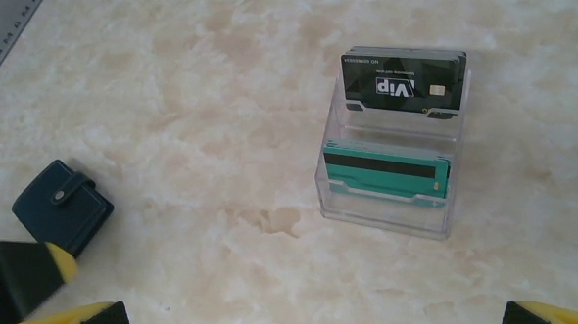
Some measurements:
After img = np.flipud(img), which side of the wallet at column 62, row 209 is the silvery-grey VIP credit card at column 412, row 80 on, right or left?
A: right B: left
A
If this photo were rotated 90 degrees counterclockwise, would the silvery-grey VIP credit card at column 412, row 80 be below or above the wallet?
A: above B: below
A
